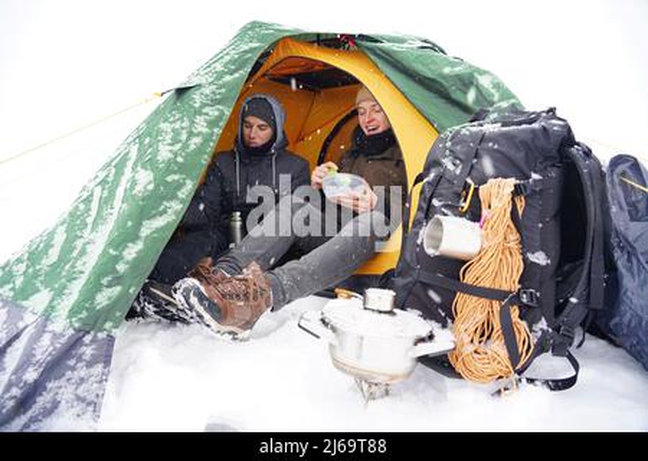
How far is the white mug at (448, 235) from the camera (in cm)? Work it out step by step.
Edges: (421, 238), (482, 238)
Real size ≈ 18.0 cm
Size in pixels = 482 - 421 = 61 px
Focal length ≈ 440 px
Depth = focal length · real size / size in pixels = 440 · 18.0 / 61 = 129.8 cm
